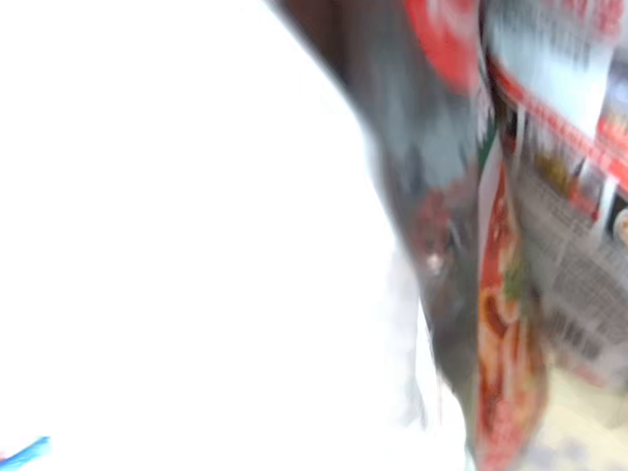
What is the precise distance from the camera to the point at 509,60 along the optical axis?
15.7 centimetres

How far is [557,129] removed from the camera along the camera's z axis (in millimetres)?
146

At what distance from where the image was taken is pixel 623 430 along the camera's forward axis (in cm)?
18.9

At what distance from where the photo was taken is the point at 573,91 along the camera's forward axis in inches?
5.12

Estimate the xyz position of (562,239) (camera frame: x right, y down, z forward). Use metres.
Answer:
(0.106, 0.001, 0.169)

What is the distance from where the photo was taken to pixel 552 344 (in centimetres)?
20.2

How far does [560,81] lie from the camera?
0.441 feet

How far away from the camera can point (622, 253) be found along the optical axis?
0.455 feet

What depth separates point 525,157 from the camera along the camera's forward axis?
0.17 m

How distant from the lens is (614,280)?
14.9 cm
